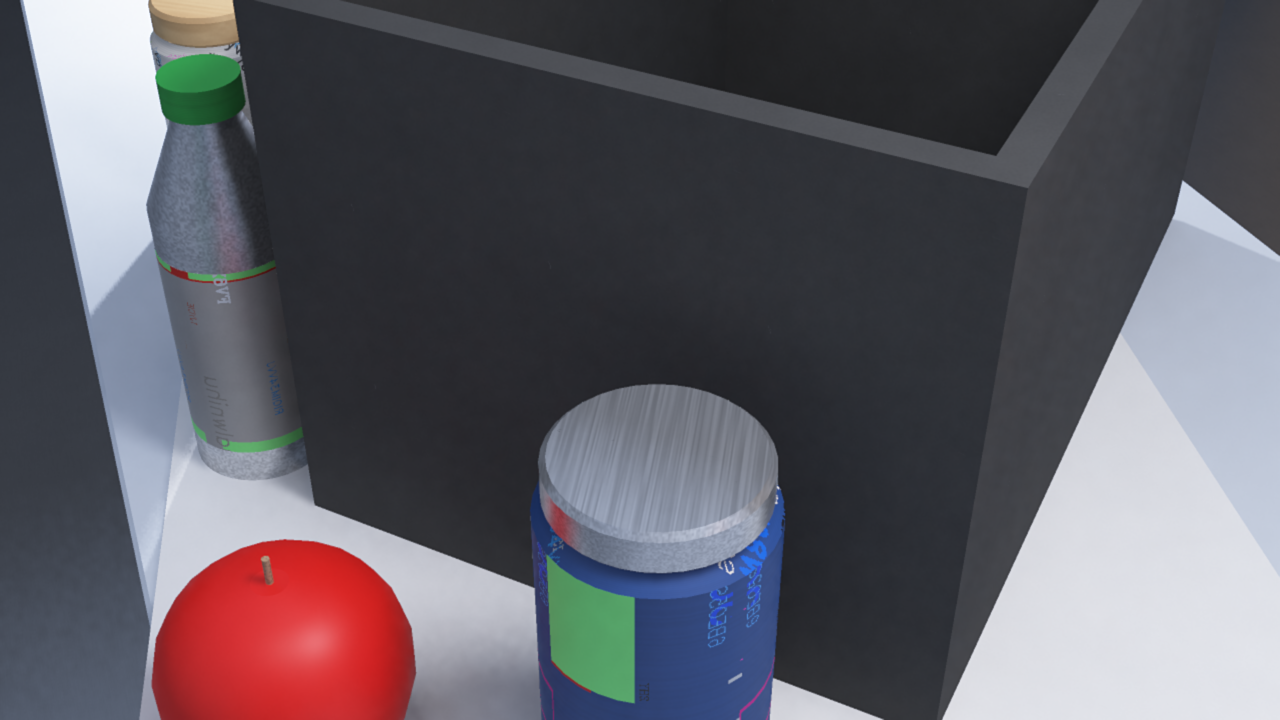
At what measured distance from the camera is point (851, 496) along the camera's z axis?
51.0 cm

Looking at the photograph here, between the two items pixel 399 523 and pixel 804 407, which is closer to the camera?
pixel 804 407

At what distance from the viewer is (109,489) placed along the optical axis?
1.678 metres

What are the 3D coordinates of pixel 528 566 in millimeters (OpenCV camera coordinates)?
(-42, 78, 605)

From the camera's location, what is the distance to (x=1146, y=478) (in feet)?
2.170

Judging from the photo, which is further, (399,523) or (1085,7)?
(1085,7)

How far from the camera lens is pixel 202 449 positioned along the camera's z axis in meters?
0.662

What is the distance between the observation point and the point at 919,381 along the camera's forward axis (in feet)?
1.548

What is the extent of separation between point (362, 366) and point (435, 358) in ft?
0.118

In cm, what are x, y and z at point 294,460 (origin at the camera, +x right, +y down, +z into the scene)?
(-14.2, 4.1, 66.1)

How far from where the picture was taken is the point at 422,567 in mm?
620

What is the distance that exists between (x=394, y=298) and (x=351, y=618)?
11.6cm

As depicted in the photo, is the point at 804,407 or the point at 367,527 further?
the point at 367,527

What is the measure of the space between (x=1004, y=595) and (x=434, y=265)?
0.249 metres

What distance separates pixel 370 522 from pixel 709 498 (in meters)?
0.238

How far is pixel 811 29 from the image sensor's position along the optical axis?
2.782 feet

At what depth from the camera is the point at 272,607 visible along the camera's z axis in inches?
19.57

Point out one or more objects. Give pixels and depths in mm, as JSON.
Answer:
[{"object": "jar", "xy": [657, 559], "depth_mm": 428}]
